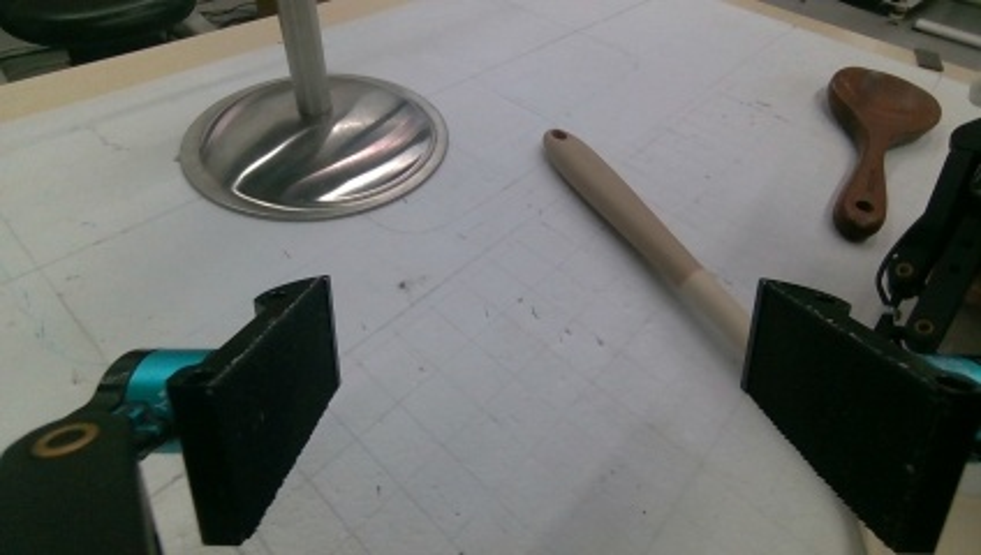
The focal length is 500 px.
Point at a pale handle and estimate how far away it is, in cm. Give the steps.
Pixel: (630, 220)
Edge pixels: (637, 253), (664, 227)
Apparent size = √((664 - 637)² + (253 - 227)²) = 37 px
True size ≈ 1.8 cm
Depth = focal length × true size / apparent size = 500 × 1.8 / 37 = 24.3 cm
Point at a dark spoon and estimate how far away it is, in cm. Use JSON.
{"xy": [880, 128], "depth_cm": 32.8}
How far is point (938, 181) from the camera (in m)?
0.185
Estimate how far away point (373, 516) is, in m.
0.158
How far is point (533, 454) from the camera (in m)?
0.176
